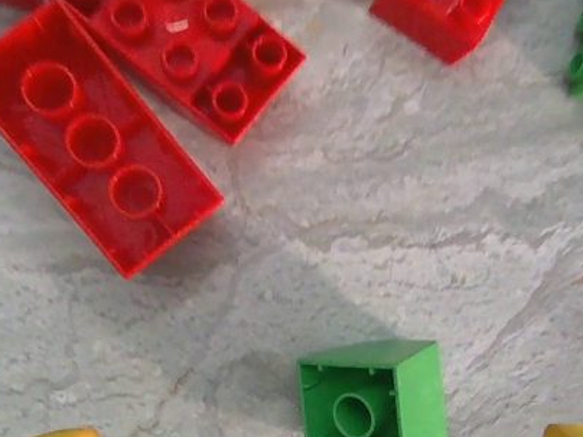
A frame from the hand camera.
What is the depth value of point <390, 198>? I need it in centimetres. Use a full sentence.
Point <390, 198> sits 17.5 centimeters from the camera.
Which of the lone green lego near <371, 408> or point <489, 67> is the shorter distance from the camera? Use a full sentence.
Of the lone green lego near <371, 408> and point <489, 67>, the one in front from the camera's view is the lone green lego near <371, 408>.
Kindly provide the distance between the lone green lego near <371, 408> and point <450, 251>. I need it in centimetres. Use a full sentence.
The 3D distance between the lone green lego near <371, 408> and point <450, 251> comes to 5.8 centimeters.
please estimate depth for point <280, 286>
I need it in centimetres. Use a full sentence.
Looking through the camera, point <280, 286> is about 16.9 centimeters away.
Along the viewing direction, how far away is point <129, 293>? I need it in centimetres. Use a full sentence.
Along the camera's viewing axis, point <129, 293> is 16.3 centimeters out.
